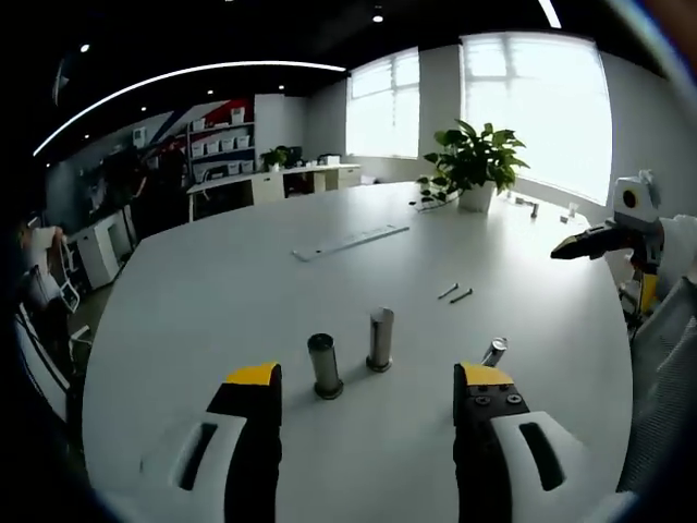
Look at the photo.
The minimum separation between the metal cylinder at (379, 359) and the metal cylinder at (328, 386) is 3.3 centimetres.
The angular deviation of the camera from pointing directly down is 63°.
